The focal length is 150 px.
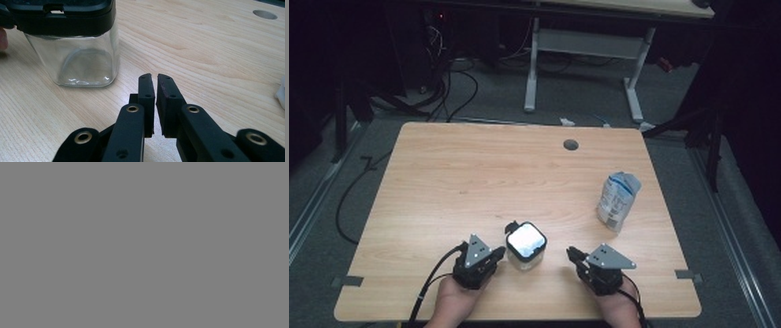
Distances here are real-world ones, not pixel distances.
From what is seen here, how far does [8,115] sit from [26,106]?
15 millimetres

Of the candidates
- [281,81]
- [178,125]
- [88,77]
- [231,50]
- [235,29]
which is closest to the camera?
[178,125]

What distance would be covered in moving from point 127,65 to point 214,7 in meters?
0.29

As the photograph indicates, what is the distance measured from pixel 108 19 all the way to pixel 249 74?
7.48 inches

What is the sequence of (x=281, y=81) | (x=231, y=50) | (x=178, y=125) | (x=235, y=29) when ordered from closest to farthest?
(x=178, y=125), (x=281, y=81), (x=231, y=50), (x=235, y=29)

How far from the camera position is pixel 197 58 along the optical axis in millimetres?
208

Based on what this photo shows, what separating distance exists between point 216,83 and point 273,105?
62mm

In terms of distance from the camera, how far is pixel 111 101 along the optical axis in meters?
0.15

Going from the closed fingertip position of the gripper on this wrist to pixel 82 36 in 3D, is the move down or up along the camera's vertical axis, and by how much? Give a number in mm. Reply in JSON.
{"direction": "up", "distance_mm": 41}

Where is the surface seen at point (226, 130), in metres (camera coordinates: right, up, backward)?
(0.080, -0.047, -0.137)

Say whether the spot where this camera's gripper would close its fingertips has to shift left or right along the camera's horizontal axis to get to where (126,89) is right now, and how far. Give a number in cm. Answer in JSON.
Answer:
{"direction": "left", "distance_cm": 2.6}

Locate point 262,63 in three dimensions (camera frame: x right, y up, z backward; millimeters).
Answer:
(174, 26, -210)

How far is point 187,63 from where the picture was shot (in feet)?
0.66

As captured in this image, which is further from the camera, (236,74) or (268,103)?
(236,74)

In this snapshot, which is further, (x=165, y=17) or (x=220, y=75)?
(x=165, y=17)

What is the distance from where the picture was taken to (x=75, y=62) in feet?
0.44

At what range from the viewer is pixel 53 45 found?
4.65 inches

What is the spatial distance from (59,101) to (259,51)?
0.29m

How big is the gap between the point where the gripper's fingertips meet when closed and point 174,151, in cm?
5.6

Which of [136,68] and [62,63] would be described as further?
[136,68]

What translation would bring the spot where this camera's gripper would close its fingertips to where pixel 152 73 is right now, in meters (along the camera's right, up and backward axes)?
(0.004, 0.016, -0.071)

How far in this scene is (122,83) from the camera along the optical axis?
169mm

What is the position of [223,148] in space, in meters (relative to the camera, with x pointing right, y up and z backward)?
(0.027, -0.022, -0.048)

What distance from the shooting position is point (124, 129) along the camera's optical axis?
2.26 inches

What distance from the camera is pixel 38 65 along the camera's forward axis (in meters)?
0.18

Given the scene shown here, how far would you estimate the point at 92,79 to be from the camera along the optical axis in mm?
155

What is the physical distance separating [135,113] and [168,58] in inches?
5.91
